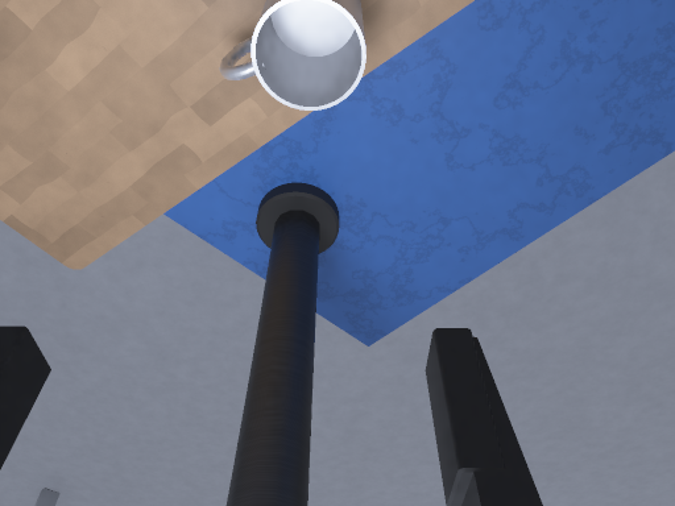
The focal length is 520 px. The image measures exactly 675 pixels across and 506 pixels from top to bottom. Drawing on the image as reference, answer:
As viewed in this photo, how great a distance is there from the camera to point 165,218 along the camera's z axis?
1.709m

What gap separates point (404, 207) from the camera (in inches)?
22.41

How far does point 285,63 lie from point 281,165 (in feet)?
0.423

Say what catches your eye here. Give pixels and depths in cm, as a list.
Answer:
- mug [303,52]: 45.6 cm

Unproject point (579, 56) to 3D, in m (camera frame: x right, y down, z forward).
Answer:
(0.214, -0.175, 0.462)

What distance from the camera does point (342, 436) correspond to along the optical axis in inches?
101.58

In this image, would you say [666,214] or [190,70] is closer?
[190,70]

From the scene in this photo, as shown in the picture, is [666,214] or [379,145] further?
[666,214]

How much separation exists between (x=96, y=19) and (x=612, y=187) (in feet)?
1.716

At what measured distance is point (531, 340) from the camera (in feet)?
6.897

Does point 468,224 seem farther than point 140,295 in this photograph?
No

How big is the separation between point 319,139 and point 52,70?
0.250 m

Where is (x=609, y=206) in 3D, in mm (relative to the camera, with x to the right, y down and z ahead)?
(873, -150, 1673)

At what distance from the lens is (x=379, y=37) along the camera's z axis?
17.78 inches

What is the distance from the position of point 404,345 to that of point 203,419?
1.062m

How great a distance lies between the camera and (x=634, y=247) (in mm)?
1783

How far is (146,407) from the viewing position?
2.422 meters

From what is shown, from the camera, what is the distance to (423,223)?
583 millimetres
